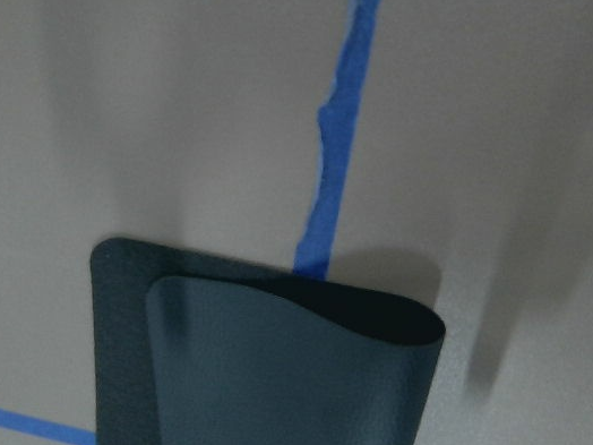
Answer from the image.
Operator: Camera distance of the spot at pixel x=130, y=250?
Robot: ~6.5 inches.
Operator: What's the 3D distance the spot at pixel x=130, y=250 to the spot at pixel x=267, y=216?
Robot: ~1.8 inches.
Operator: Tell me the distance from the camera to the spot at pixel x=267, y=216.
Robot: ~6.1 inches.
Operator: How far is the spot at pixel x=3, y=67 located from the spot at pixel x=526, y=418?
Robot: ~7.6 inches.
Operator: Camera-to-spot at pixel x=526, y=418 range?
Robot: ~6.7 inches.
